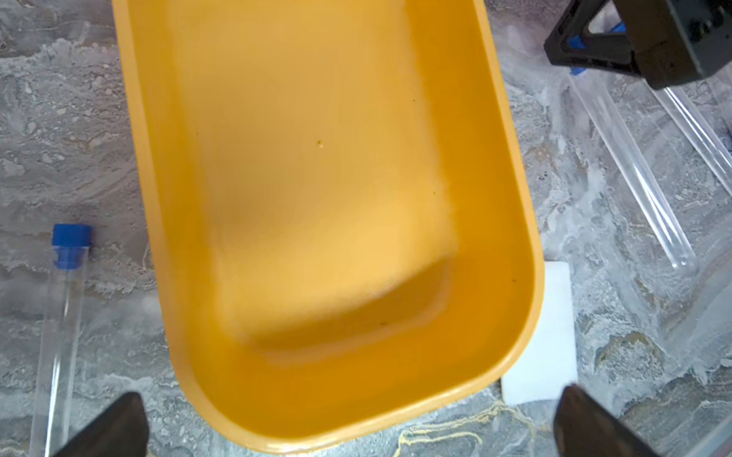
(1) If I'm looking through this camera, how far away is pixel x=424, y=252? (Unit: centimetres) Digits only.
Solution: 25.3
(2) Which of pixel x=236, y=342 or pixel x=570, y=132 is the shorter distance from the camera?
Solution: pixel x=236, y=342
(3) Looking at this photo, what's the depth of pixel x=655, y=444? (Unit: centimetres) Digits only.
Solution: 29.3
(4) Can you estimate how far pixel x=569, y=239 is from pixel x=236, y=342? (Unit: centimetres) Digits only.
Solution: 21.4
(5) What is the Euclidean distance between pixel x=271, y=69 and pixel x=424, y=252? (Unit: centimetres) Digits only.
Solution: 13.4
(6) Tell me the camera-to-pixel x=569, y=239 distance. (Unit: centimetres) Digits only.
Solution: 28.1
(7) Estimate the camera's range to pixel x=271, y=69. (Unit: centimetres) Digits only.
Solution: 23.0
